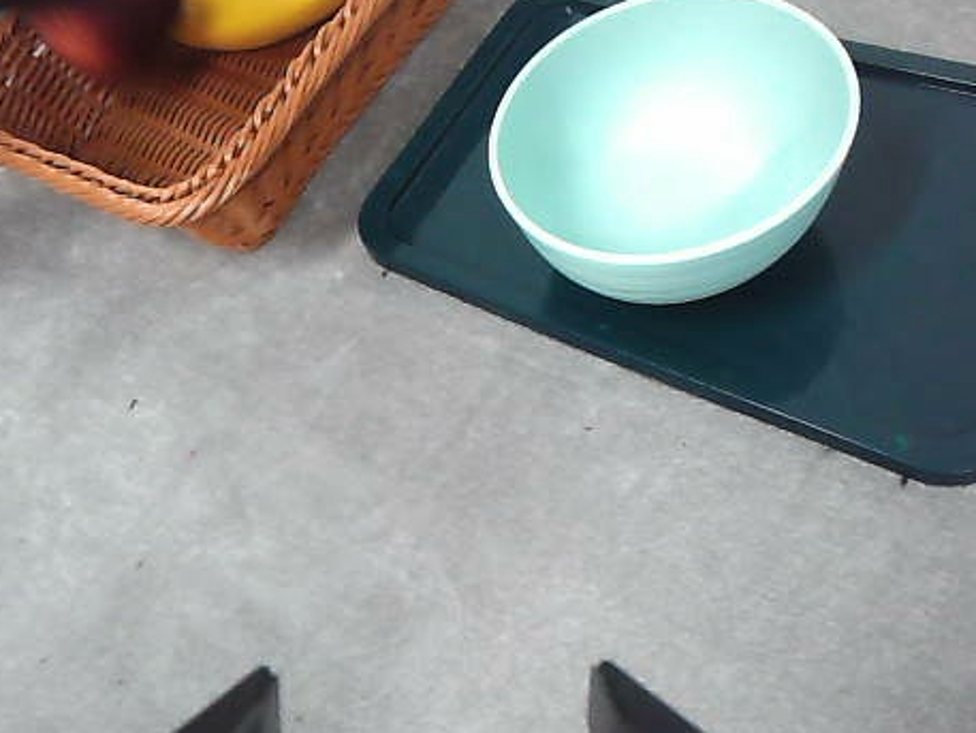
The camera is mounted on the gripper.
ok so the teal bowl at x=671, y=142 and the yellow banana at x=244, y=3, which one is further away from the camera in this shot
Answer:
The yellow banana.
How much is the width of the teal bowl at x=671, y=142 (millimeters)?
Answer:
Approximately 118 mm.
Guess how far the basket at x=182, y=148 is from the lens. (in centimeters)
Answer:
That's 46.9 cm.
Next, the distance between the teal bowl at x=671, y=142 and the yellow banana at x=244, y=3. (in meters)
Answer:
I'd say 0.211 m.
